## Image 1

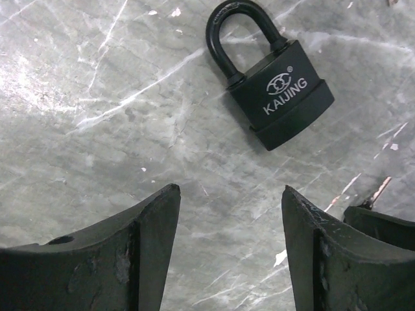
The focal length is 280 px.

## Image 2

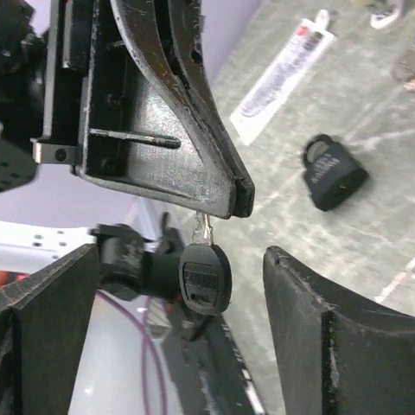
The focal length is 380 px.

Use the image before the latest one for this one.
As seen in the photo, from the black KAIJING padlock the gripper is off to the left.
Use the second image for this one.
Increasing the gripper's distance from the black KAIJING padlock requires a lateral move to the left.
